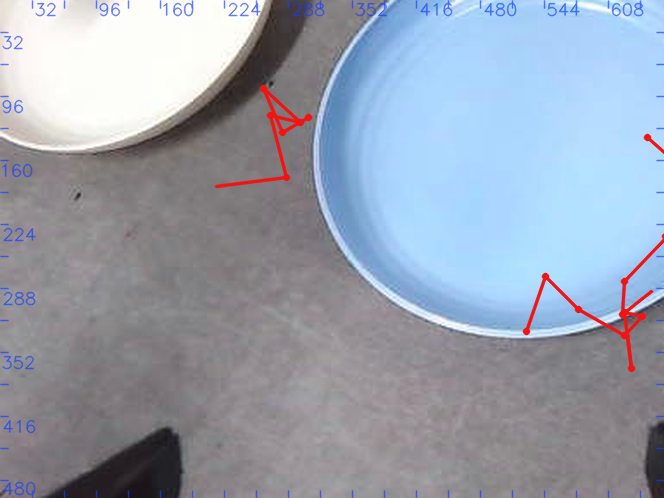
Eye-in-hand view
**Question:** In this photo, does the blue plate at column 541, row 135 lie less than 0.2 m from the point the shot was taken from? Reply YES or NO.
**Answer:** NO

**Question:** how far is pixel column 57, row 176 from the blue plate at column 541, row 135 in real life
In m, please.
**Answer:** 0.265 m

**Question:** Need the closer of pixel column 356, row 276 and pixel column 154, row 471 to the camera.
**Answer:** Pixel column 154, row 471

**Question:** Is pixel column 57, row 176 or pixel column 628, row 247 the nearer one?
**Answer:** Pixel column 628, row 247

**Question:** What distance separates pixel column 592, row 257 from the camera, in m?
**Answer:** 0.330 m

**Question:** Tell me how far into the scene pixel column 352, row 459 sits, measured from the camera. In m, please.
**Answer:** 0.336 m

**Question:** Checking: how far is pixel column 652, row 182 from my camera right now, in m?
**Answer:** 0.332 m

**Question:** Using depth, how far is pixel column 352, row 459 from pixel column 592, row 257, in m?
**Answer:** 0.136 m

